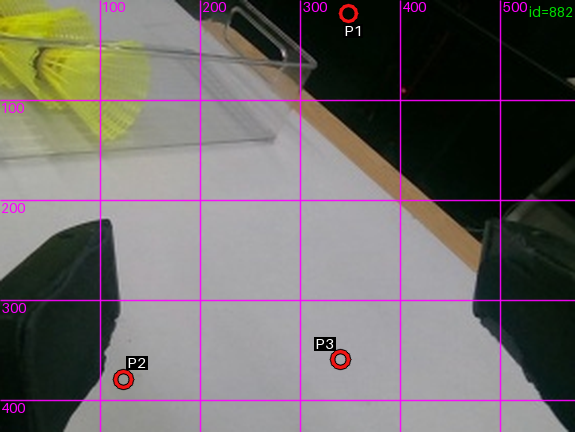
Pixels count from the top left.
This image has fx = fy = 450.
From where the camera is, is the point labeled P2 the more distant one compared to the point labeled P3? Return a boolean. false
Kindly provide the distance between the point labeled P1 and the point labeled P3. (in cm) 137.0
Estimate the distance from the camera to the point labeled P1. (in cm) 140.9
